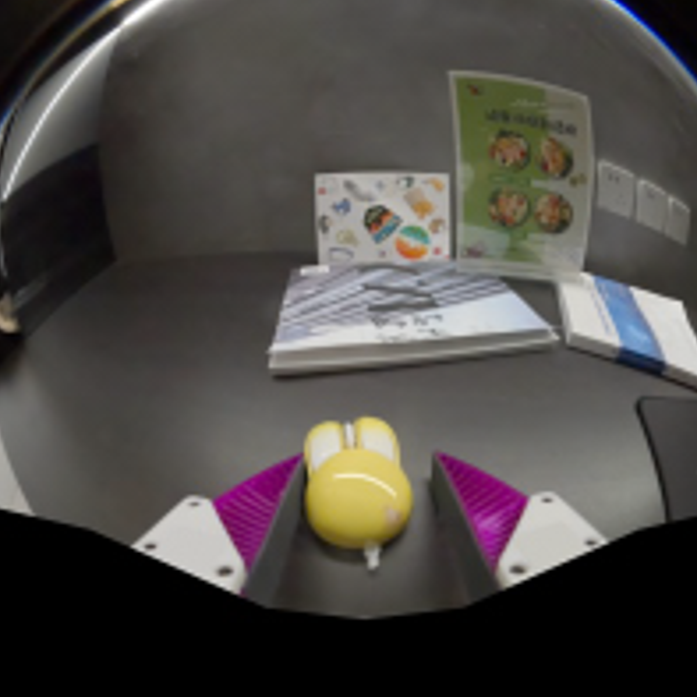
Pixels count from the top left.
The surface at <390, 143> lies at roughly 41.6 cm from the camera.
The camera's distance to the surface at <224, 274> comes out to 51.8 cm.
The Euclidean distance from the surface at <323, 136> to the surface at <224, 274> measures 29.9 cm.
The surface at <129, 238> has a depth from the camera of 66.0 cm.
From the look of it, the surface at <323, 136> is 43.1 cm from the camera.
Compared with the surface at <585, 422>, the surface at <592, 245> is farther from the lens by 18.9 cm.
